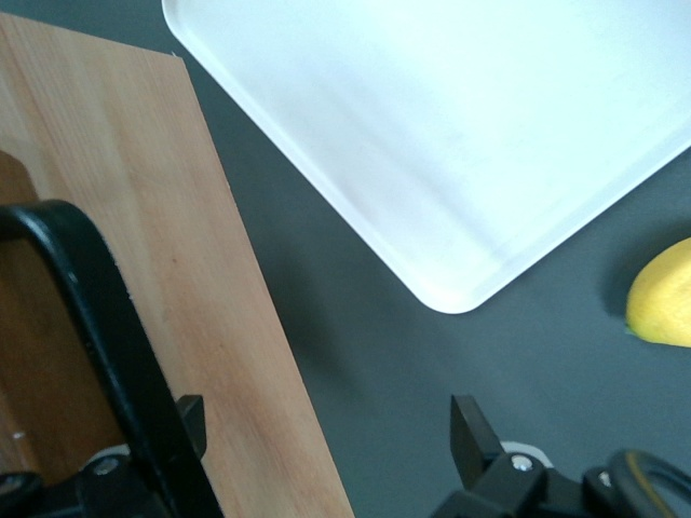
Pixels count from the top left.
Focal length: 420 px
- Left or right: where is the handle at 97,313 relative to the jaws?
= left
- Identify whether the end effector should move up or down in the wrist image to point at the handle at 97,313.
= up
